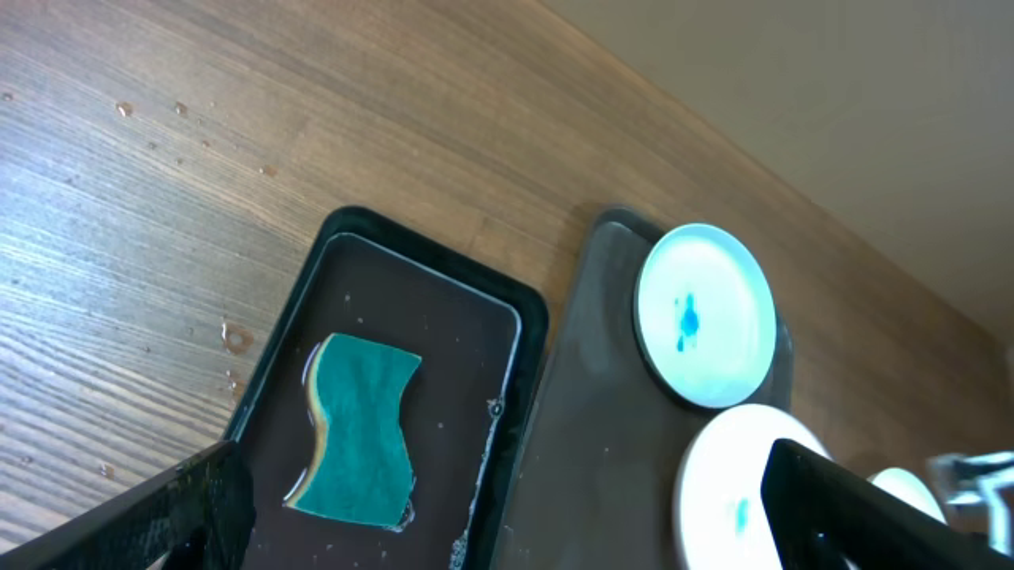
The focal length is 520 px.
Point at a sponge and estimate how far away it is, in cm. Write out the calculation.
Location: (354, 490)
Endpoints: (344, 521), (374, 342)
Span in the image = √((374 - 344)² + (521 - 342)²) = 181 px
Physical span ≈ 11.3 cm
Depth = focal length × physical span / span in the image = 520 × 11.3 / 181 = 32.5 cm
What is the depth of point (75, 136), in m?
0.331
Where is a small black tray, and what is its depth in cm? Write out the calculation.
Location: (388, 290)
Endpoints: (253, 374), (519, 443)
Span in the image = √((519 - 253)² + (443 - 374)²) = 275 px
Physical span ≈ 19.7 cm
Depth = focal length × physical span / span in the image = 520 × 19.7 / 275 = 37.3 cm
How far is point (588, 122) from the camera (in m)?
0.549
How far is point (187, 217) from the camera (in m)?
0.348
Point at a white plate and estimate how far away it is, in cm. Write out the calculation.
Location: (705, 326)
Endpoints: (675, 228), (734, 404)
Span in the image = √((734 - 675)² + (404 - 228)²) = 186 px
Physical span ≈ 18.8 cm
Depth = focal length × physical span / span in the image = 520 × 18.8 / 186 = 52.6 cm
